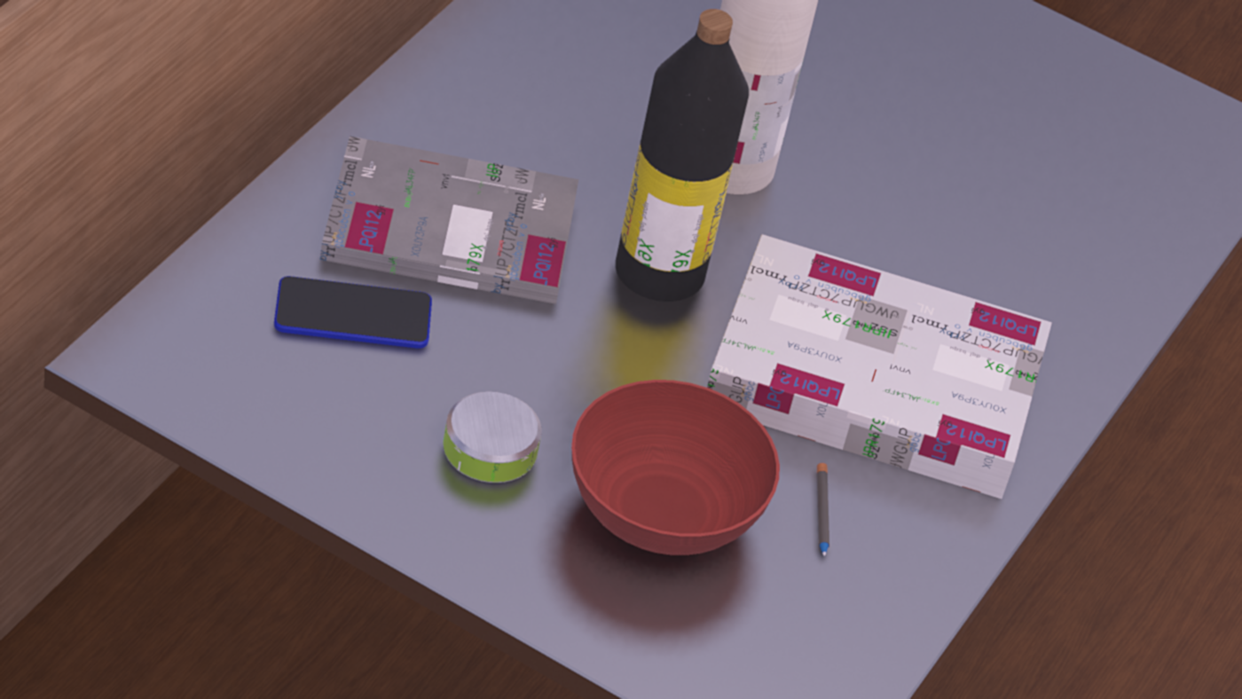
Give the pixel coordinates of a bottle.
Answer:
(683,165)

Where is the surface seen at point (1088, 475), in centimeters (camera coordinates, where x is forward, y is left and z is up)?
(390.2, -55.7, -15.0)

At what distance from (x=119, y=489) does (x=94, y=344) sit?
0.656 meters

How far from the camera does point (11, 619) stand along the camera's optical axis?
3.486m

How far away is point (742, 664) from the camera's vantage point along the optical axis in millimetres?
2796

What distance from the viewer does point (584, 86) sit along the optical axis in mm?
3290

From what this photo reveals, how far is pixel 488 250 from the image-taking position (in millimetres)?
3074

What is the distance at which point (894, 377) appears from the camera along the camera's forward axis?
2995 mm

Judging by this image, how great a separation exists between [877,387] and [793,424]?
8.4cm

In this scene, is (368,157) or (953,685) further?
(953,685)

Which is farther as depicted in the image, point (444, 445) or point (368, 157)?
point (368, 157)

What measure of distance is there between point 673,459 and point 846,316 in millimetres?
232

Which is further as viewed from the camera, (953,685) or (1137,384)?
(953,685)

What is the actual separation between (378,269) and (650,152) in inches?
11.25

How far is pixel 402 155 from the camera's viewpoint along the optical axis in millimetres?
3147

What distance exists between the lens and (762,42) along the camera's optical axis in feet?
10.084

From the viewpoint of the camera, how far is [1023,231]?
3.237 meters

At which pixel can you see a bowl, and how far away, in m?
(673, 466), 2.936 m

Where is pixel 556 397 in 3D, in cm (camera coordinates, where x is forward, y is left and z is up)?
(298.3, 5.9, -4.4)
